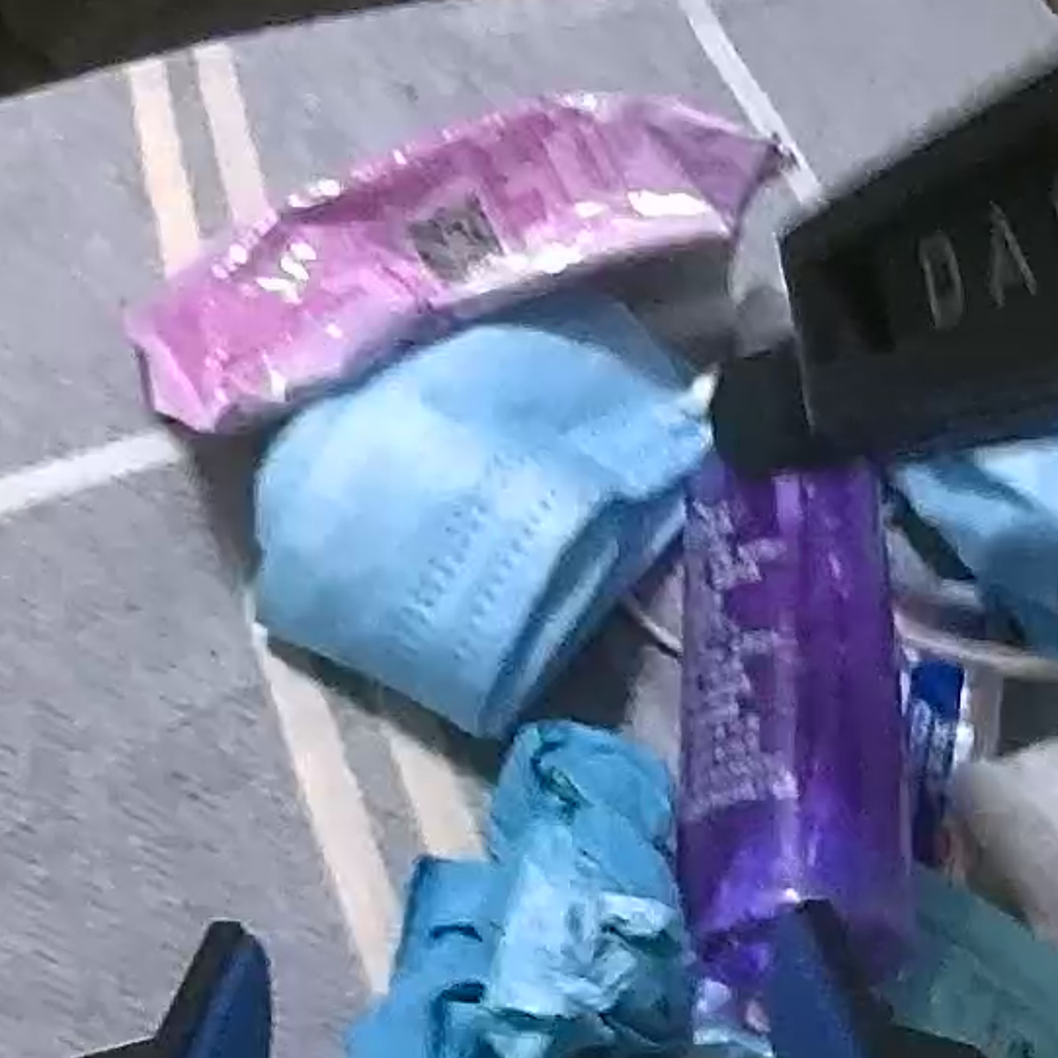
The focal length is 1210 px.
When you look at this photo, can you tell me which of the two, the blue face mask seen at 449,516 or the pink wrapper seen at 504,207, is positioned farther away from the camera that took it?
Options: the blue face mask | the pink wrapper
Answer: the pink wrapper
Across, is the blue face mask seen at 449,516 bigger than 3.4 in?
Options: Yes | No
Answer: No
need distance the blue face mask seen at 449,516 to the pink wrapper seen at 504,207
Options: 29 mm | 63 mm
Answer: 63 mm
